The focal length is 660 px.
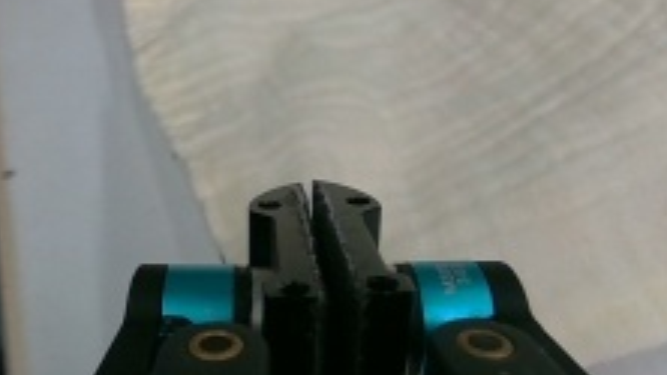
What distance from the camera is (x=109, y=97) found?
19.6 cm

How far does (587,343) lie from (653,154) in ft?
0.18

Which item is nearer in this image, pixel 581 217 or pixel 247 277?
pixel 247 277

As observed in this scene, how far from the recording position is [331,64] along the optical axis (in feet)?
0.63

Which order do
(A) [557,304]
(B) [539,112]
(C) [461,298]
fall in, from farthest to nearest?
(B) [539,112] → (A) [557,304] → (C) [461,298]

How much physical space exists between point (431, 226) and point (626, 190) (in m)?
0.05

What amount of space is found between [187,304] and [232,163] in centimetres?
9.6

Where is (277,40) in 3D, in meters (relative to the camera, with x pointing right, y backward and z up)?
(-0.017, -0.196, 0.044)

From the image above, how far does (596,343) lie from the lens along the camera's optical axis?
14.7cm

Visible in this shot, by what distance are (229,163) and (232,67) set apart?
0.03 meters

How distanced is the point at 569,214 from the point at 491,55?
55 millimetres

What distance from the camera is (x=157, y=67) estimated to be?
0.20 m

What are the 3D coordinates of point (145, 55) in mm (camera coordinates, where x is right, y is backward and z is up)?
(-59, -198, 41)

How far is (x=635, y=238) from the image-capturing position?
0.528 feet

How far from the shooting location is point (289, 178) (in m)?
0.17

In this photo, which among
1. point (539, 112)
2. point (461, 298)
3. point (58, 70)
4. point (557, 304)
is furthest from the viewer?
point (58, 70)

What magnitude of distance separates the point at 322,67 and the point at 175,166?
0.05 meters

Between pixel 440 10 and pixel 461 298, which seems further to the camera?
pixel 440 10

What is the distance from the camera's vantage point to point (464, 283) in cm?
8.5

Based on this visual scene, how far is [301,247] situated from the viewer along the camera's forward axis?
0.09m

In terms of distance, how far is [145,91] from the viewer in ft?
0.63

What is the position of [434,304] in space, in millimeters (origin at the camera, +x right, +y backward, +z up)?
(12, -83, -15)
